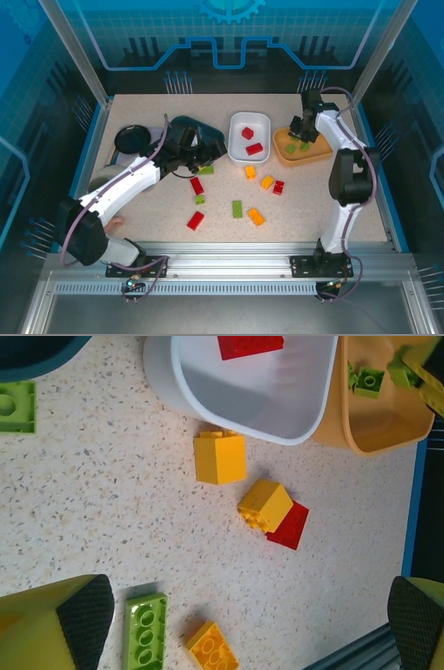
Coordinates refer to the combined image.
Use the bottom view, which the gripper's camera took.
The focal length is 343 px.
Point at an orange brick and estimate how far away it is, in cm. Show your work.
Position in the image: (211, 650)
Endpoints: (196, 662), (227, 644)
Size in the image = sqrt((227 - 196)^2 + (662 - 644)^2) = 36 px
Real size ≈ 3.3 cm
Depth = focal length * real size / size in the image = 343 * 3.3 / 36 = 31.4 cm
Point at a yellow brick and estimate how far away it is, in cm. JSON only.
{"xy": [265, 503], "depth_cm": 32.1}
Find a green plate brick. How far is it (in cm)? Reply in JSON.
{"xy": [145, 634], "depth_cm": 27.4}
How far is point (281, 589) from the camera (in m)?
0.40
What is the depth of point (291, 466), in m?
0.39
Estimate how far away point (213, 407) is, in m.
0.30
